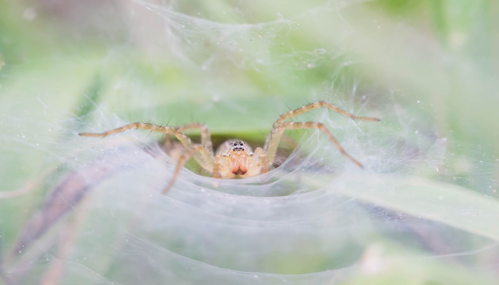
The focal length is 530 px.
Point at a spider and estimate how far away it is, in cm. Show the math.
Pixel: (235, 151)
Endpoints: (78, 133), (377, 118)
Apparent size = √((377 − 78)² + (133 − 118)²) = 299 px
Physical size ≈ 2.8 cm
Depth = focal length × physical size / apparent size = 530 × 2.8 / 299 = 5.0 cm
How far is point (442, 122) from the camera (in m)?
0.04
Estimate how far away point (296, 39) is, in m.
0.05
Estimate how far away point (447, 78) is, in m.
0.04
